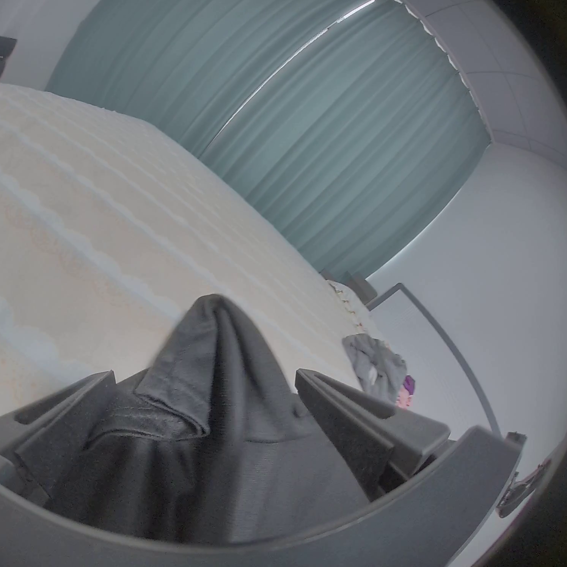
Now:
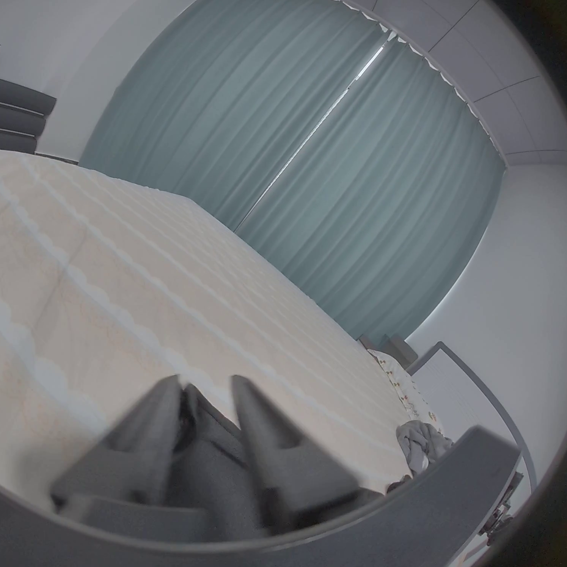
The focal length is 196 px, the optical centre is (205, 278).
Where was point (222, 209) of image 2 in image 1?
[187, 134]
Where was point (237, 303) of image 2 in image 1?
[166, 180]
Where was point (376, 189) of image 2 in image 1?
[347, 127]
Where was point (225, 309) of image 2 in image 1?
[150, 177]
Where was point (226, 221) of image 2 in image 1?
[191, 147]
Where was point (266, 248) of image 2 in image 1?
[230, 175]
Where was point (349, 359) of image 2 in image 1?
[295, 269]
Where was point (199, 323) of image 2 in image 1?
[116, 172]
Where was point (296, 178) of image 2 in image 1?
[265, 108]
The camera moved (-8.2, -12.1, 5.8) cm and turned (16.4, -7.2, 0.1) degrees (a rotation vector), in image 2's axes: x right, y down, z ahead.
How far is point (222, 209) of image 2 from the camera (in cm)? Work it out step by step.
Same point in image 1: (187, 134)
Lens distortion: too large to triangulate
Depth by eye ≈ 133.5 cm
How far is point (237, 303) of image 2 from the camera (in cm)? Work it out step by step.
Same point in image 1: (166, 180)
Lens distortion: too large to triangulate
Depth by eye ≈ 32.9 cm
